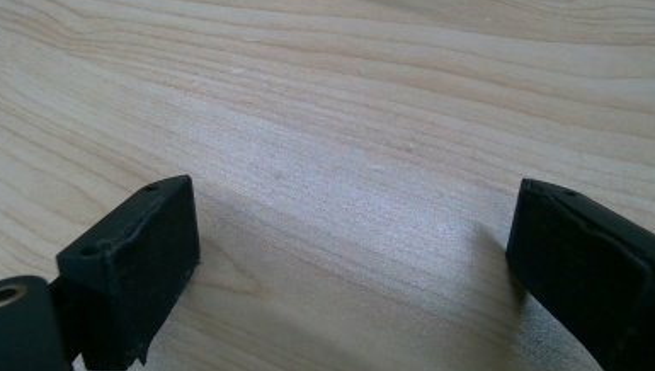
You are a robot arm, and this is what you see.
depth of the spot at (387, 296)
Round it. 0.10 metres.
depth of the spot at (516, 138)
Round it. 0.12 metres.
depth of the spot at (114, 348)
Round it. 0.06 metres.
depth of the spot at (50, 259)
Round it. 0.10 metres.
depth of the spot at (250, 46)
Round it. 0.13 metres.
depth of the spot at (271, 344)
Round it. 0.09 metres.
